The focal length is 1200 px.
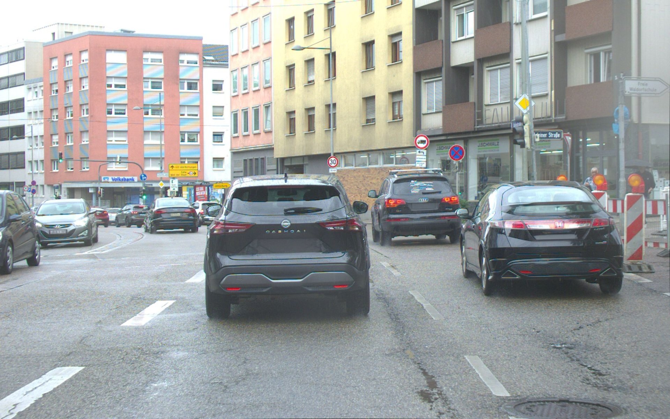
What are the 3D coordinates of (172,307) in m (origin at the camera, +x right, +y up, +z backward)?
(-2.01, -1.27, -15.00)

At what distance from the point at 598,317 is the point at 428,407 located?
18.0 ft

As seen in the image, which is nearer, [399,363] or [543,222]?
[399,363]

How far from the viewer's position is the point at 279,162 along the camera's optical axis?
7696cm

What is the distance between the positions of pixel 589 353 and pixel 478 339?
4.14 ft

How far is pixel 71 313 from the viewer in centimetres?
1448

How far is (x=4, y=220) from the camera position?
22.0m

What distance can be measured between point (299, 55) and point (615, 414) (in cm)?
6436

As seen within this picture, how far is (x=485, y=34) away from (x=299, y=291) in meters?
39.7

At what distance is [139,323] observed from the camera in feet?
42.7

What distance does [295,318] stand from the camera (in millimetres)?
12334

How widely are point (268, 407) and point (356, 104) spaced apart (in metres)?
55.4

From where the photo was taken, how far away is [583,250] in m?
14.4

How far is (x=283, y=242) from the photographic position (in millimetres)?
12352

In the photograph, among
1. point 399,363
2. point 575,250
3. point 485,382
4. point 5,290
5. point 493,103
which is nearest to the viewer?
point 485,382

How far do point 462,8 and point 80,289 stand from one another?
120ft

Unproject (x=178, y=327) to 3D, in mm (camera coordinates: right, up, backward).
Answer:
(-1661, -1299, -12836)

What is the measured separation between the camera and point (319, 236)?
1233 centimetres

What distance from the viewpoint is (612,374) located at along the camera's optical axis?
9.59 meters

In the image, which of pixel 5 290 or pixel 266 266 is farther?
pixel 5 290

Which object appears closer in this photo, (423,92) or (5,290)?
(5,290)

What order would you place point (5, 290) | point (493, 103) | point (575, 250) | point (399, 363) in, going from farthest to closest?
point (493, 103)
point (5, 290)
point (575, 250)
point (399, 363)

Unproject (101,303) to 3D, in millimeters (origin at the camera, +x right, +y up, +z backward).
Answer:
(-3043, -1286, -15738)
